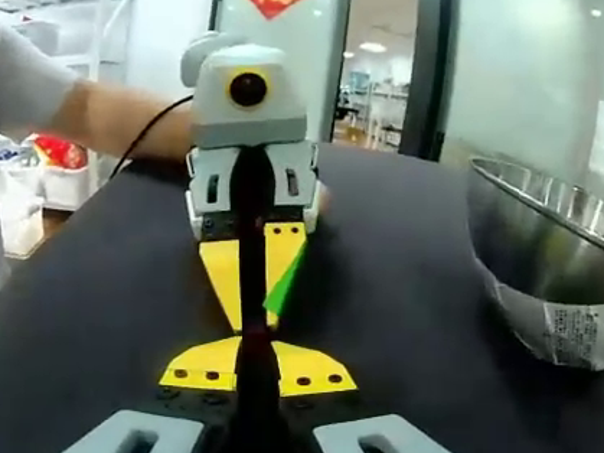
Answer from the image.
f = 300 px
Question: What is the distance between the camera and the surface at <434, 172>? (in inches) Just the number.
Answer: 23.9

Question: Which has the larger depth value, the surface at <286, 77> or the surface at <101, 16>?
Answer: surface at <101, 16>

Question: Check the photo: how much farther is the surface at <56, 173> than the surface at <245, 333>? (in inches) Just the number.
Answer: 44.0

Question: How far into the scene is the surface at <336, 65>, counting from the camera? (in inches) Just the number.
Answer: 62.5

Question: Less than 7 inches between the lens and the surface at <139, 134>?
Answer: No.

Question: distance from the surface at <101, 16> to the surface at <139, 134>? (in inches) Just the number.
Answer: 59.0

